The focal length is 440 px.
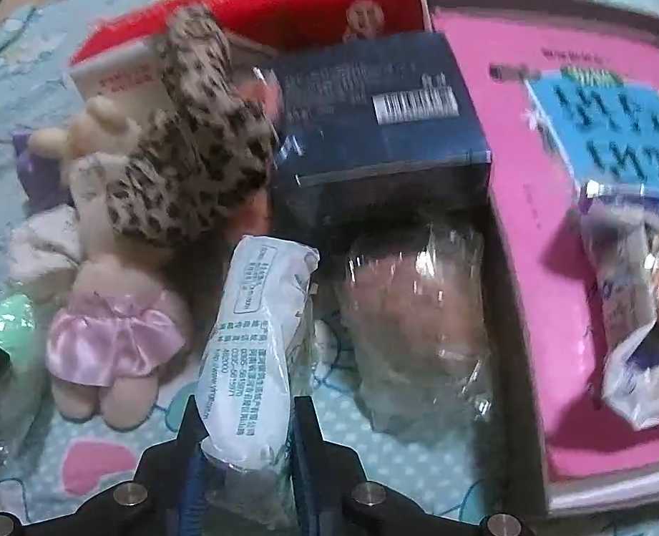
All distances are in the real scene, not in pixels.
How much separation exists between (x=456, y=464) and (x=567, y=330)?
68 millimetres

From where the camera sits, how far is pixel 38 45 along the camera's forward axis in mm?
400

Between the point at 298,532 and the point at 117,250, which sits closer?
the point at 298,532

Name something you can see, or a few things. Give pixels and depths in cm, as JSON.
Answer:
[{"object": "pink tray", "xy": [499, 41], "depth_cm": 25.3}, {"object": "dark blue box", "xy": [377, 120], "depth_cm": 14.7}, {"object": "leopard-print cloth", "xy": [191, 163], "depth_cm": 12.8}, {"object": "pink skirt", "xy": [112, 335], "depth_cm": 15.1}, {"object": "white soft tissue pack", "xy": [255, 320], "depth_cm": 10.8}]

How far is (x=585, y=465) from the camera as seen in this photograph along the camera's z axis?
0.411ft

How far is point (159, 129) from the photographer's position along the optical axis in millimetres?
167

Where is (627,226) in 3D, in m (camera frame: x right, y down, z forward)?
(0.119, -0.018, 0.145)

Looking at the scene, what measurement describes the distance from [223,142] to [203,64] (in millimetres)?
26

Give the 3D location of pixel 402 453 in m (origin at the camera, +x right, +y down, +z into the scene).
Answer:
(0.028, 0.065, 0.146)

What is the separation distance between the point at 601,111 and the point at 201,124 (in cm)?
23.3

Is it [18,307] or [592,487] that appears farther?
[18,307]

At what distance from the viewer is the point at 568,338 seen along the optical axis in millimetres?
155

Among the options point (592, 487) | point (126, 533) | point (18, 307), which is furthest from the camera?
point (18, 307)

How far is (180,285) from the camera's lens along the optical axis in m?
0.173

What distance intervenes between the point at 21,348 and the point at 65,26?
1.546 feet

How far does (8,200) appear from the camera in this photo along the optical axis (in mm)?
245

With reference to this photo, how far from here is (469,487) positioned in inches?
5.38

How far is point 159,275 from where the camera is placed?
0.165m
